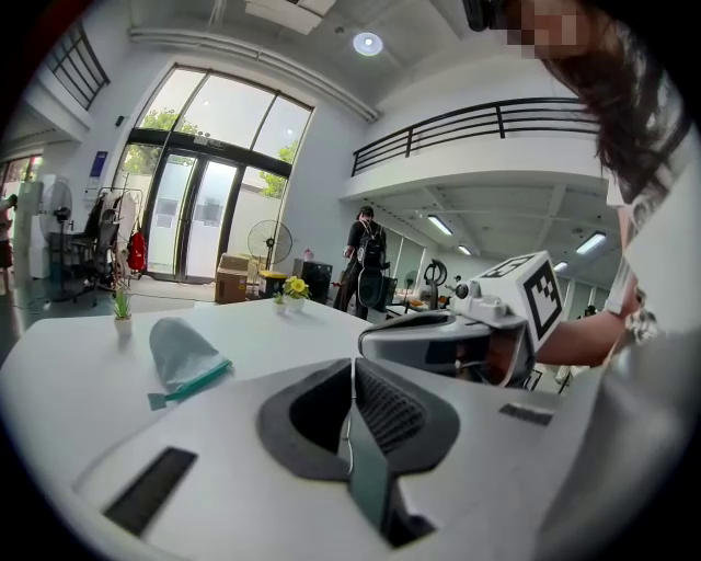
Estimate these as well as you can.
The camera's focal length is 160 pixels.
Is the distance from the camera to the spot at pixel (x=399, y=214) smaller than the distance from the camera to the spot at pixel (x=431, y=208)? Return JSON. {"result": false}
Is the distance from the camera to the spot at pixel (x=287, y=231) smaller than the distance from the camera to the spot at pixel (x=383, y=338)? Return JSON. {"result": false}
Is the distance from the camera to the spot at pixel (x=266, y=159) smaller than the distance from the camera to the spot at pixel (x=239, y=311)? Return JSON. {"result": false}
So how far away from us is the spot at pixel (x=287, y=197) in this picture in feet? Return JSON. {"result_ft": 9.6}
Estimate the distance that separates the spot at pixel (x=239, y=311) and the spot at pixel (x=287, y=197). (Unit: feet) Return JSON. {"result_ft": 9.9}
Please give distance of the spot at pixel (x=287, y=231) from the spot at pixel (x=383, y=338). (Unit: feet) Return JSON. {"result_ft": 10.4}
